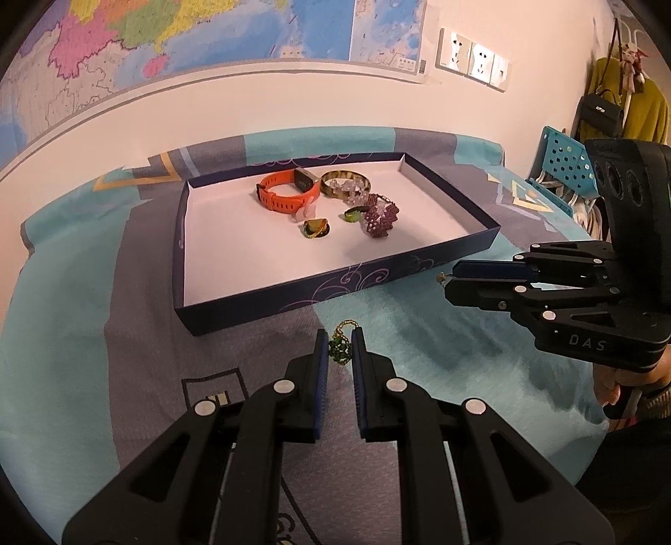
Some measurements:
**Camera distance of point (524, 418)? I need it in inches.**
It's about 4.9 inches away.

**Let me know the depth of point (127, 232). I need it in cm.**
About 21.5 centimeters.

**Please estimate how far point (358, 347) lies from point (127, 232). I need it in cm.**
They're about 27.8 centimeters apart.

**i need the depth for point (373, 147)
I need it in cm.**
I'd estimate 39.8 centimeters.

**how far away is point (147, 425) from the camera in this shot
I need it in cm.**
10.3 centimeters or so.

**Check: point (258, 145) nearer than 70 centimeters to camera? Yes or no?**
yes

